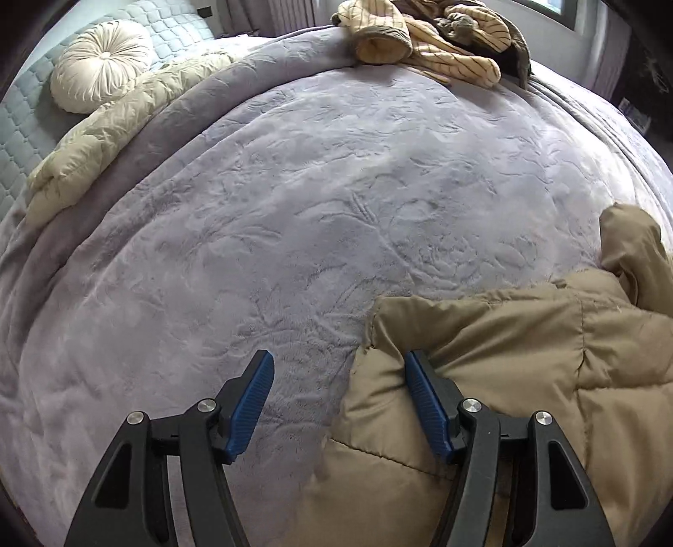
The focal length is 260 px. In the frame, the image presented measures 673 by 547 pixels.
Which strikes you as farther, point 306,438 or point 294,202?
point 294,202

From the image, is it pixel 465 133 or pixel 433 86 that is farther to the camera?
pixel 433 86

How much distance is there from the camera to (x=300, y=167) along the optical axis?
8.72 inches

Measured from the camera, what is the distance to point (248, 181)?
222 millimetres

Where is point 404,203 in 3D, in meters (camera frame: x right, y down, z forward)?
(0.046, -0.061, 0.185)

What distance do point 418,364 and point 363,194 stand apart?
139 millimetres

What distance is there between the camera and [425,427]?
82mm

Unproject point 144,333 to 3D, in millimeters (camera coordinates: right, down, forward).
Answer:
(-155, 39, 158)

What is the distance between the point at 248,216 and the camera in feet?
0.654

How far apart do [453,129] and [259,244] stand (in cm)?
24.0

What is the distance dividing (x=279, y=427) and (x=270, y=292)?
0.277 feet

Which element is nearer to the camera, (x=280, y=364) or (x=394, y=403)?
(x=394, y=403)

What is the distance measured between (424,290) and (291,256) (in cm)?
9.0

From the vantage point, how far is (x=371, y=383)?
11.1 centimetres

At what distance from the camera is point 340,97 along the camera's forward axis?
0.294 m

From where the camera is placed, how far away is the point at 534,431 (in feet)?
0.179

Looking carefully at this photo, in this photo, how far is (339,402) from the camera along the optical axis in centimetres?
12.9

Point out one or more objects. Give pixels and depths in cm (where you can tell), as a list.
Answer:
- tan coat (504, 358): 10.6 cm
- round pillow (101, 65)
- purple blanket (295, 189): 20.7 cm
- cream duvet (122, 126)
